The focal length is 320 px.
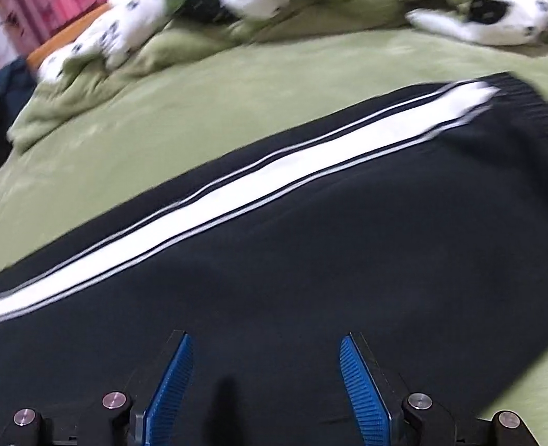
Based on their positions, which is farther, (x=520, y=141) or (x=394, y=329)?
(x=520, y=141)

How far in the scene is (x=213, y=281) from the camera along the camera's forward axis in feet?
0.681

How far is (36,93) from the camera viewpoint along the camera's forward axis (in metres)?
0.717

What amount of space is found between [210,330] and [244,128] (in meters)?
0.259

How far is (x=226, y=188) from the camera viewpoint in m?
0.263

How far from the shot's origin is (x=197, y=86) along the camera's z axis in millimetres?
537

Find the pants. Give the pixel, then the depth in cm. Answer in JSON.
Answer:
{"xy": [313, 267], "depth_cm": 19.3}

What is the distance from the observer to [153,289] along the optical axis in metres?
0.216

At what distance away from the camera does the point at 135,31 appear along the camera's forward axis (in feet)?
2.080

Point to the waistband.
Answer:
(547, 121)

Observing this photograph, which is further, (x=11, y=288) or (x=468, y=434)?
(x=11, y=288)

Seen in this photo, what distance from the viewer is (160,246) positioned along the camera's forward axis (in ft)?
0.799

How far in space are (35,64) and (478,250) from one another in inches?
52.63

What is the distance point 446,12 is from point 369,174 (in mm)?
553

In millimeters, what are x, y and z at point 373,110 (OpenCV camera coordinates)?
(87, -101, 263)

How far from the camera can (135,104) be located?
58.6 cm

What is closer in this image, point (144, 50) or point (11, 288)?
point (11, 288)

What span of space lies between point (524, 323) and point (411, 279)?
0.244 ft

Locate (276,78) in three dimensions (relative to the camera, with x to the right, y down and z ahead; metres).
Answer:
(0.005, -0.225, 0.465)
